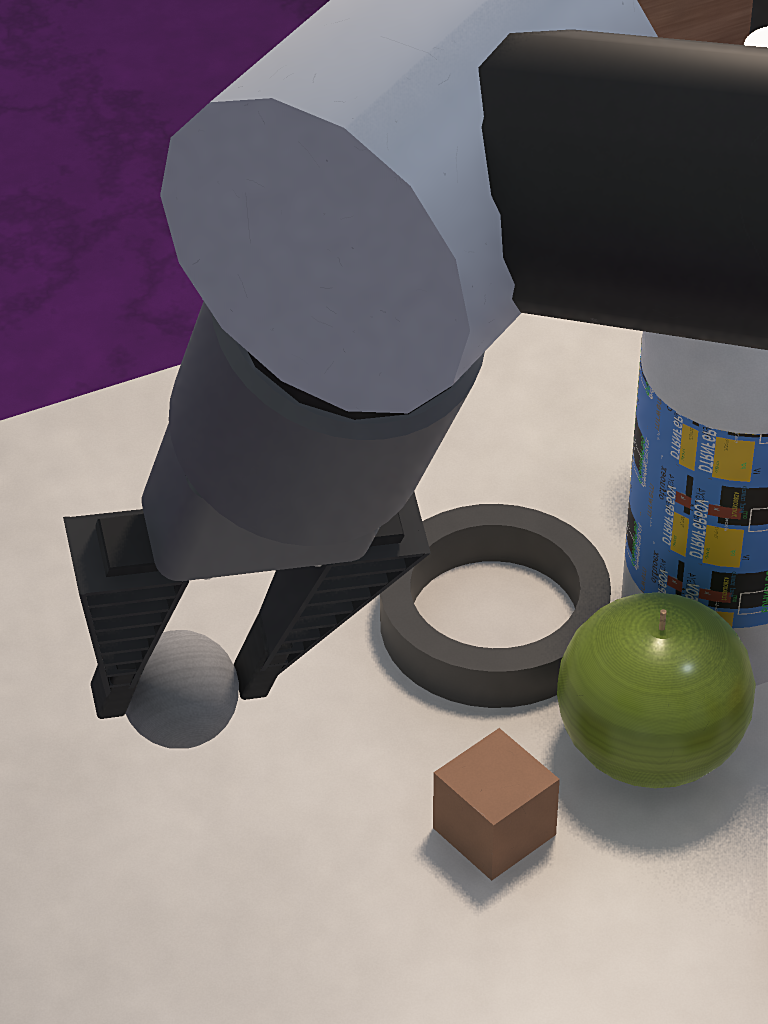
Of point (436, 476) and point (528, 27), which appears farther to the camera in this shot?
point (436, 476)

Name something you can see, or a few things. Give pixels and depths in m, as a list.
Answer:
- block (495, 803): 1.113 m

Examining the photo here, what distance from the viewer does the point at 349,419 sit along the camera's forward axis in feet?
2.236

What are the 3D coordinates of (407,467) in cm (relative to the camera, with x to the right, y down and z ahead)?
(0.6, -1.2, 71.0)

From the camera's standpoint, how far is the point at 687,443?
1.111 metres

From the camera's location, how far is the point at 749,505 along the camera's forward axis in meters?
1.123

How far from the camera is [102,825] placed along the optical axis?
3.781 ft

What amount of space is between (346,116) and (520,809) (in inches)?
22.65

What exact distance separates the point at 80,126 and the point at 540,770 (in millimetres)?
1645

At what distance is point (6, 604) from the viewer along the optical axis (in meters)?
1.243

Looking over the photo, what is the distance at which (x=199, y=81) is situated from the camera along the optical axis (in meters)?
2.707

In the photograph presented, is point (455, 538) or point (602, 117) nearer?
point (602, 117)

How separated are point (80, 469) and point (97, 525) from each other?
513 millimetres

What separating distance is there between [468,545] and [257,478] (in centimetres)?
54.7

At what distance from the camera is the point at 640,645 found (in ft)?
3.680

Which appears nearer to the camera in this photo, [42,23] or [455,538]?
[455,538]

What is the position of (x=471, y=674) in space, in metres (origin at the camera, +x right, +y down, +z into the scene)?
(0.038, 0.071, 1.184)

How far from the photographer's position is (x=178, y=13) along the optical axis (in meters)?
2.790
